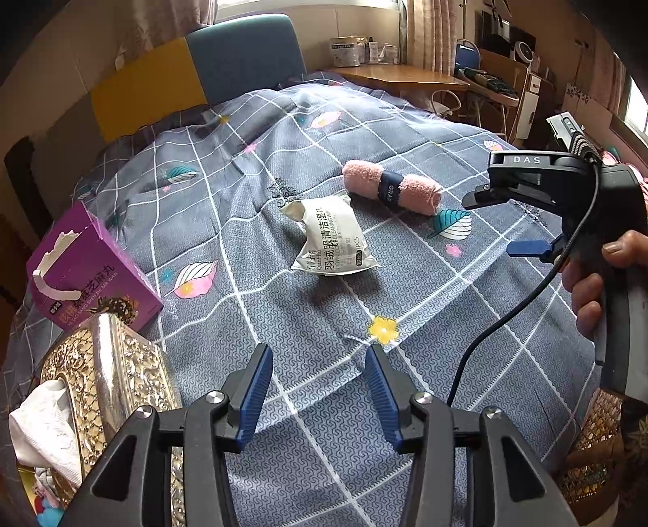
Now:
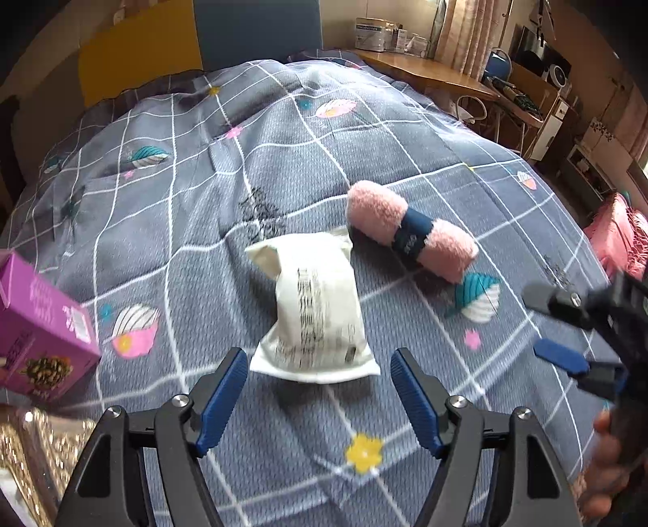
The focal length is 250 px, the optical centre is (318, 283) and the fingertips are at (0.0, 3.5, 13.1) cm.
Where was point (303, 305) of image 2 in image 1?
[322, 226]
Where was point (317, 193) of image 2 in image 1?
[321, 176]
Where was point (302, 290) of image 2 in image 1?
[320, 218]
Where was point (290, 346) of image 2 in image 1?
[317, 251]
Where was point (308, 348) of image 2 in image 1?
[328, 251]
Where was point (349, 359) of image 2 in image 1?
[359, 263]
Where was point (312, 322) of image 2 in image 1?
[329, 234]
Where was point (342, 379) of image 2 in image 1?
[356, 274]
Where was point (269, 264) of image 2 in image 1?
[297, 211]
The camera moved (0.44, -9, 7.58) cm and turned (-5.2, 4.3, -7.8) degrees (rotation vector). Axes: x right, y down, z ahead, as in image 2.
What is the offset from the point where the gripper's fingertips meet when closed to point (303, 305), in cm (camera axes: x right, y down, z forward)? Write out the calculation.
Same point in image 1: (322, 226)
Lens distortion: small
Without the rotation = (322, 226) rotated by (5.2, -4.3, 7.8) degrees = (313, 201)
Disparity in y = 201 - 305 = -104 px
Pixels from centre = 201 - 283 = -82 px
Depth = (focal length · move down - pixels from centre · move ahead) / disparity = (250 · (-9) - (-82) · 7.58) / (-104) = (-2250 - (-621.56)) / (-104) = -1628.44 / (-104) = 15.7 cm
Right of the camera = (x - centre x) · depth / focal length = (303 - 318) · 15.7 / 250 = -0.9 cm
Down from the camera = (y - centre y) · depth / focal length = (305 - 283) · 15.7 / 250 = 1.4 cm
From the fingertips = (right, down, depth) - fingertips = (-0.9, 1.4, 15.7) - (0.0, 3.5, 13.1) = (-0.9, -2.1, 2.6) cm
Between the fingers? no
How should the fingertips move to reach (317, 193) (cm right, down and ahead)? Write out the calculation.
Same point in image 1: (321, 176)
Lens distortion: too large to triangulate
Depth by eye ≈ 24.8 cm
Right of the camera ≈ -0.1 cm
Down from the camera ≈ -9.3 cm
From the fingertips = (right, down, depth) - fingertips = (-0.1, -9.3, 24.8) - (0.0, 3.5, 13.1) = (-0.1, -12.8, 11.7) cm
Between the fingers? no
